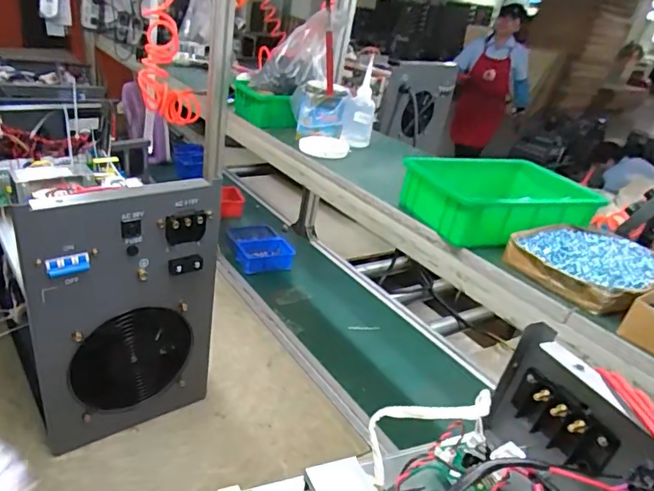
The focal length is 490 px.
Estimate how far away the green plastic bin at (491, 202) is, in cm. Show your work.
Opposite edges: (398, 198), (608, 202)
True span ≈ 31.7 cm
Span in the image = √((608 - 398)² + (202 - 198)²) = 210 px
Depth = focal length × true span / span in the image = 490 × 31.7 / 210 = 74.0 cm
